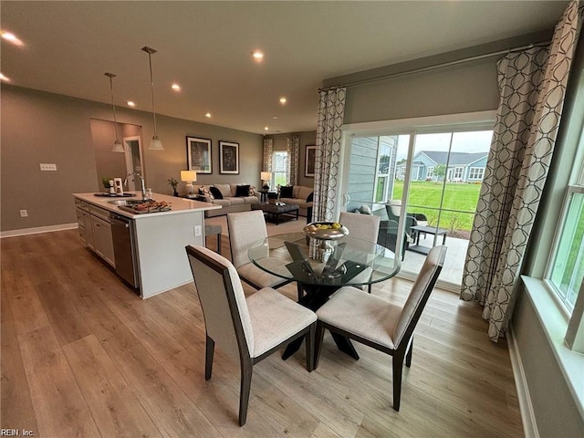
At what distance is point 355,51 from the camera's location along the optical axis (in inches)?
99.5

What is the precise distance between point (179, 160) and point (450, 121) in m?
6.28

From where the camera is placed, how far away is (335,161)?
332cm

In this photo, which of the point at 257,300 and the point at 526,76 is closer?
the point at 257,300

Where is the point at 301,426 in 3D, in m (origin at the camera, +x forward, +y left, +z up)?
(1.30, -0.05, -1.14)

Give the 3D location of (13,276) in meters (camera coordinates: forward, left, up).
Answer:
(2.87, 3.36, -0.69)

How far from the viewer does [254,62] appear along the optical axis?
9.35ft

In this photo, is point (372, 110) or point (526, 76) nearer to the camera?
point (526, 76)

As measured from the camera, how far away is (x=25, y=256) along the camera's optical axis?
11.2ft

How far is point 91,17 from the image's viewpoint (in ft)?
6.84

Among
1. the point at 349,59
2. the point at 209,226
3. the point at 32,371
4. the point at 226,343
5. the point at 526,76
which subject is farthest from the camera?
the point at 209,226

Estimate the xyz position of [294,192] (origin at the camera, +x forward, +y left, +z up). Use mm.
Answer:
(7578, -73, 829)

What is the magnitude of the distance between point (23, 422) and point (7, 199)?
190 inches

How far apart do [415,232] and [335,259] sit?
1.84m

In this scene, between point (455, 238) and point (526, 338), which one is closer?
point (526, 338)

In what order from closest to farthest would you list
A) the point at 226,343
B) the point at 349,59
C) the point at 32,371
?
the point at 226,343
the point at 32,371
the point at 349,59

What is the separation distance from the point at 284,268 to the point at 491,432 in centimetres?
149

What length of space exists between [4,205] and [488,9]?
711 centimetres

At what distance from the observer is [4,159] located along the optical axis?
4.10 meters

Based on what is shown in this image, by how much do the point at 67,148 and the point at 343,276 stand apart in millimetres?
5914

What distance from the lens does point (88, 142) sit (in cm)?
489

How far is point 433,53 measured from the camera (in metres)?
2.51

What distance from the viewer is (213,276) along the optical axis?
3.78 ft
